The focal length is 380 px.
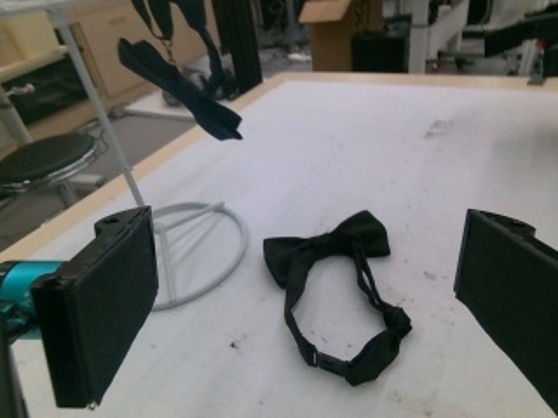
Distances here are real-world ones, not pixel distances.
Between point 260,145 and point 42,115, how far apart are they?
2354 mm

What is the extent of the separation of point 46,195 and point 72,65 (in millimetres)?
1010

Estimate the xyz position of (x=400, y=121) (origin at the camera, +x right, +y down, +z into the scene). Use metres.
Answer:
(0.154, -0.112, 0.484)

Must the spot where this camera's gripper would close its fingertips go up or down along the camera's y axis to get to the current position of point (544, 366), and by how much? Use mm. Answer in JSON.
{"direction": "down", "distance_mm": 21}

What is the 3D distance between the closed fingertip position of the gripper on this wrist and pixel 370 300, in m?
0.156

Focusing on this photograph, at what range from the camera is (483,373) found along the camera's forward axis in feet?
0.696

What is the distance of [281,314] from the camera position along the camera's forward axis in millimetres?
264

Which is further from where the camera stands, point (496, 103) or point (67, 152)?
point (67, 152)

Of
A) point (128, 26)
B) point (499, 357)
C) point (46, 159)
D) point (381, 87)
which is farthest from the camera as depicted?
point (128, 26)

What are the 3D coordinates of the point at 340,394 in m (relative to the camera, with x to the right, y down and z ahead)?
(0.035, 0.105, 0.213)

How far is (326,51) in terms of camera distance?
2.159 meters

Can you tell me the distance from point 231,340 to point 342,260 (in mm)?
105

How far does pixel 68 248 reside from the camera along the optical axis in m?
0.364

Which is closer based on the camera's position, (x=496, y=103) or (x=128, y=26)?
(x=496, y=103)

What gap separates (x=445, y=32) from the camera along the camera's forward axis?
2152 millimetres

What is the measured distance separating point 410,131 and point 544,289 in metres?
0.416

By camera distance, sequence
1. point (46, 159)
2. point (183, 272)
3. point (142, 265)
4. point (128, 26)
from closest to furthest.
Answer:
point (142, 265)
point (183, 272)
point (46, 159)
point (128, 26)

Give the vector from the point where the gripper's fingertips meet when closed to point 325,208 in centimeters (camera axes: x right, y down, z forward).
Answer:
(3.7, -0.8, 24.3)

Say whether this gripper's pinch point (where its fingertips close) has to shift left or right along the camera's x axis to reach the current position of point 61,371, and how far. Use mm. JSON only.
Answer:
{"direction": "left", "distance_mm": 43}

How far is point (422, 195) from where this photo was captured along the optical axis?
35.2 cm

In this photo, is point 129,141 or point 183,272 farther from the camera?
point 129,141

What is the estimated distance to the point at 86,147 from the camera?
3.855ft

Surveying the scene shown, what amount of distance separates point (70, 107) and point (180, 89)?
255.5cm

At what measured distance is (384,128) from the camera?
475mm

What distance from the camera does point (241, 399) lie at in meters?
0.218

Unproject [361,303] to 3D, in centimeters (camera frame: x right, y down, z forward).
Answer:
(5.7, 6.5, 26.2)

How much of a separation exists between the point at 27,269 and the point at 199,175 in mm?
378
